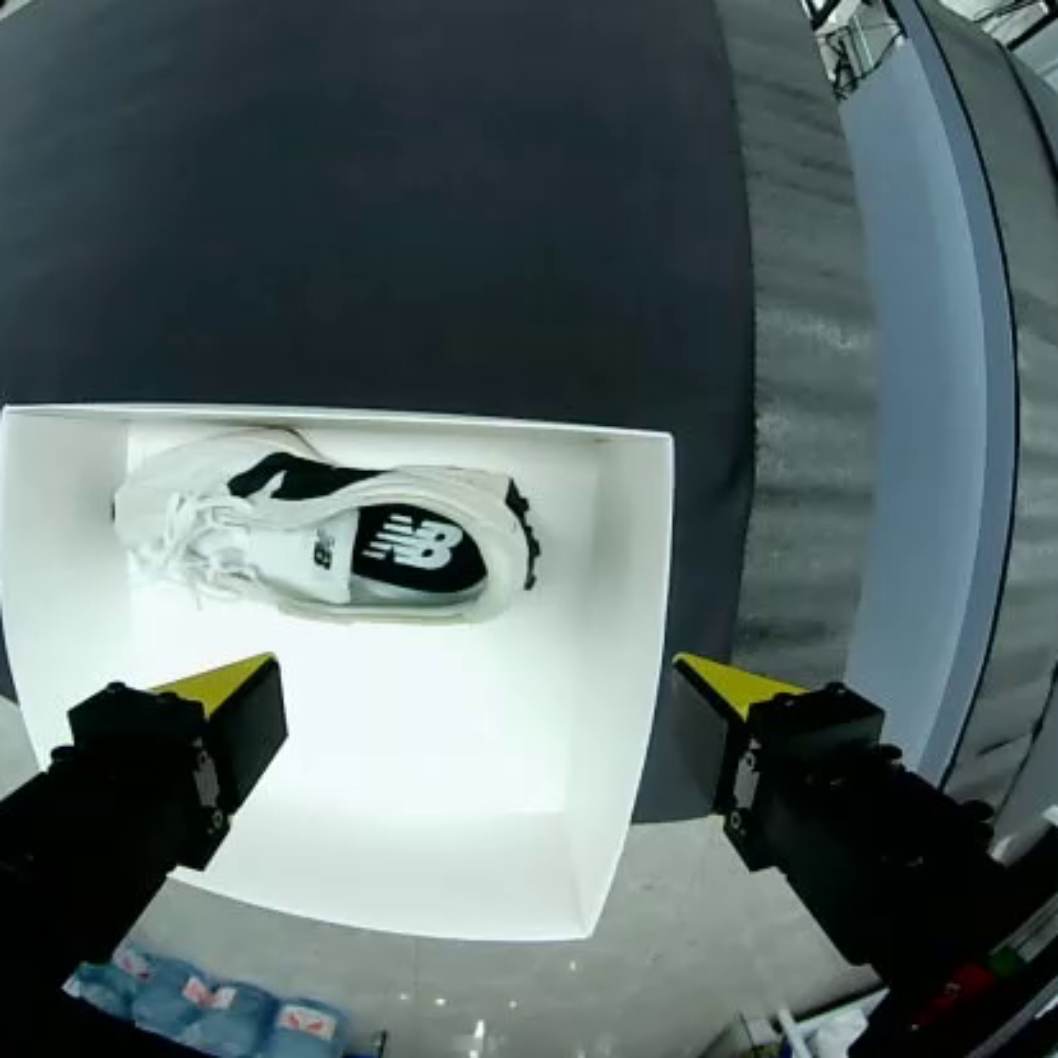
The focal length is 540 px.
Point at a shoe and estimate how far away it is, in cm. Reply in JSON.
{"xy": [241, 517], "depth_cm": 28.8}
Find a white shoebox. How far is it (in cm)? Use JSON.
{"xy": [445, 793], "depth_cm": 36.6}
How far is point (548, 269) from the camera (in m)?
0.361
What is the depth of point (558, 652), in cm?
36.3
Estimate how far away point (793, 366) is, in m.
0.357
